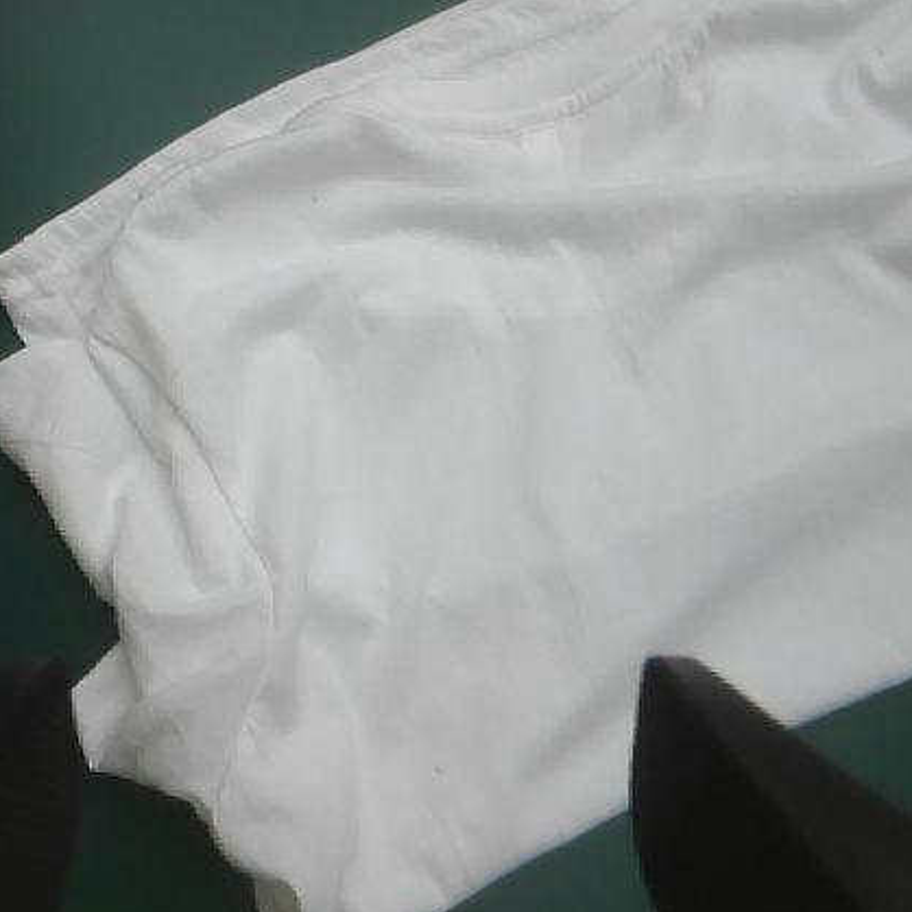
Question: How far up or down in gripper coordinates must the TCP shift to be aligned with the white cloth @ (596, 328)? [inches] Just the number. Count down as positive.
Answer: 1.1

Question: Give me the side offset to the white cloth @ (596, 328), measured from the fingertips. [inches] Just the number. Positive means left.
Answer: -3.6

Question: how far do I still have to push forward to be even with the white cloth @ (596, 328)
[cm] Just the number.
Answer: 29.1

